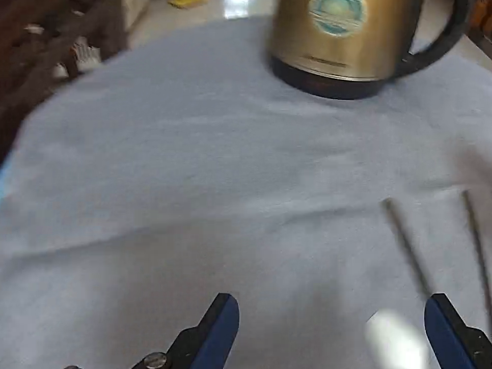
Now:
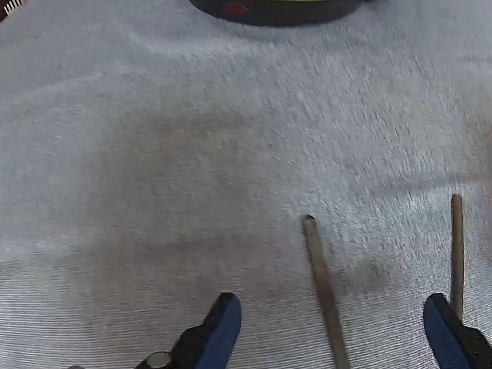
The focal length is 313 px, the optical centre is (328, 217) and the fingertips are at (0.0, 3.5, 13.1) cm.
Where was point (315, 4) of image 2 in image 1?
[364, 83]
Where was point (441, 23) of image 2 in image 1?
[441, 91]
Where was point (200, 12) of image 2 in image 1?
[289, 85]
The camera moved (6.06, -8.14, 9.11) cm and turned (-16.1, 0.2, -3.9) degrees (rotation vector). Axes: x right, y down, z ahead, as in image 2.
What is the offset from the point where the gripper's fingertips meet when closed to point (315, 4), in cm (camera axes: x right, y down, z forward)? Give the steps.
Match in image 1: (364, 83)
Lens distortion: too large to triangulate
Depth ≈ 17.4 cm
Right of the camera ≈ -0.9 cm
Down from the camera ≈ -14.3 cm
From the fingertips = (right, down, depth) − fingertips = (-0.9, -14.3, 17.4) − (0.0, 3.5, 13.1) = (-0.9, -17.8, 4.3) cm
Would closing now pinch that exact spot? no
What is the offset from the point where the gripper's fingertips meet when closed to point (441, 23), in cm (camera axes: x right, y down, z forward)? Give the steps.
Match in image 1: (441, 91)
Lens distortion: too large to triangulate
Depth ≈ 23.4 cm
Right of the camera ≈ 10.4 cm
Down from the camera ≈ -17.9 cm
From the fingertips = (right, down, depth) − fingertips = (10.4, -17.9, 23.4) − (0.0, 3.5, 13.1) = (10.4, -21.4, 10.3) cm
Would closing now pinch that exact spot? no
